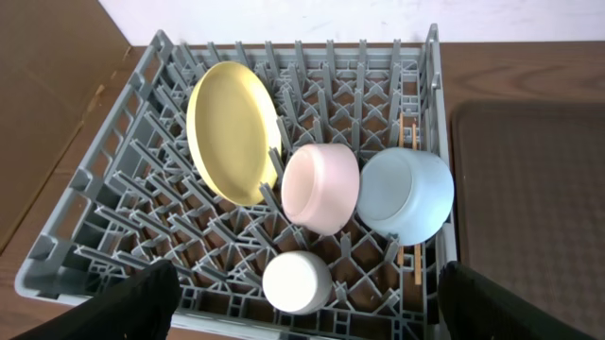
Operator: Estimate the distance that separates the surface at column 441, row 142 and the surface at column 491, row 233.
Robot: 14.5 cm.
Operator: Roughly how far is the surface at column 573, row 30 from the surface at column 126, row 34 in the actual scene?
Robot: 89.2 cm.
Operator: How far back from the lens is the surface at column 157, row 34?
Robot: 56.1 cm.
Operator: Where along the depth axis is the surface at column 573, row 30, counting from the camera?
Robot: 52.5 cm.
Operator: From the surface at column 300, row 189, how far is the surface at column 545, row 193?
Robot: 33.7 cm.
